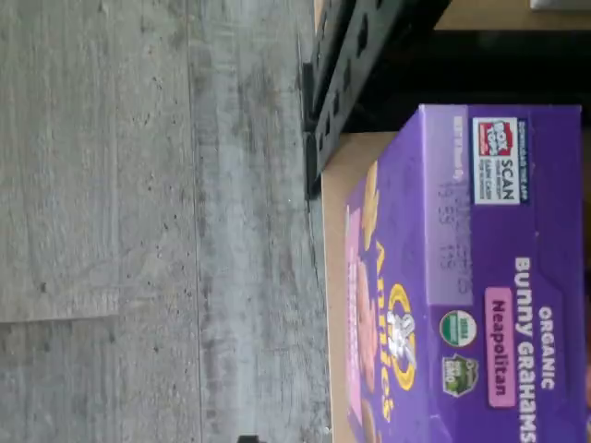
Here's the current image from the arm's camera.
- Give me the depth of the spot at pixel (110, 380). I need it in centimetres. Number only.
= 40.3
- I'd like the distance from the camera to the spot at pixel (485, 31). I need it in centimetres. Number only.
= 30.0
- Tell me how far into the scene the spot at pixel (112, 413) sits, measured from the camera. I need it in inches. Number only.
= 15.8
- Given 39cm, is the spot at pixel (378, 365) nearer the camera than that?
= yes
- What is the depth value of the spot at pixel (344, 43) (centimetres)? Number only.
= 24.0
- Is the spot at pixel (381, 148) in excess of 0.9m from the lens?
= no
